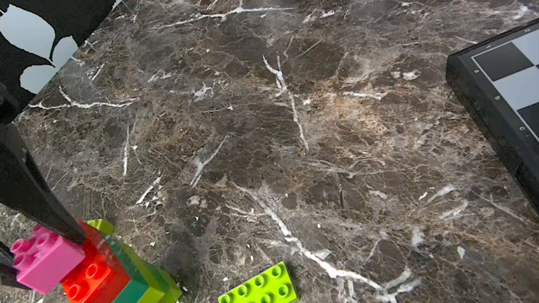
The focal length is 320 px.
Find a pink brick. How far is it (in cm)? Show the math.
Position in the image: (48, 263)
Endpoints: (26, 240), (63, 278)
Apparent span = √((63 - 26)² + (278 - 240)²) = 53 px
True span ≈ 3.4 cm
Distance = focal length · true span / apparent span = 320 · 3.4 / 53 = 20.5 cm
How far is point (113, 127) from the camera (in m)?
0.47
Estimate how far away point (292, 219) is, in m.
0.29
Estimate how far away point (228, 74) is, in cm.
43.4
